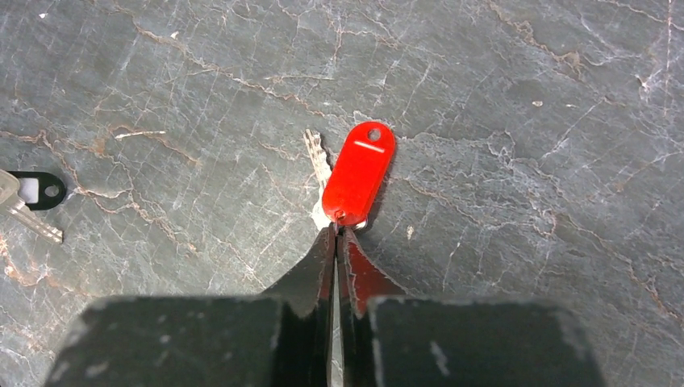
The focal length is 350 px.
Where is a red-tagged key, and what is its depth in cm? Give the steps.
Position in the image: (364, 159)
Opposite edges: (334, 163), (381, 182)
Size in pixels = sqrt((381 - 334)^2 + (182 - 163)^2) = 51 px
Actual size: about 2.2 cm
Distance from the camera = focal length * actual size / size in pixels = 350 * 2.2 / 51 = 15.1 cm
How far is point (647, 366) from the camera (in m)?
0.124
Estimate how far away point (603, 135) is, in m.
0.135
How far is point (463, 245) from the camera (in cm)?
14.4
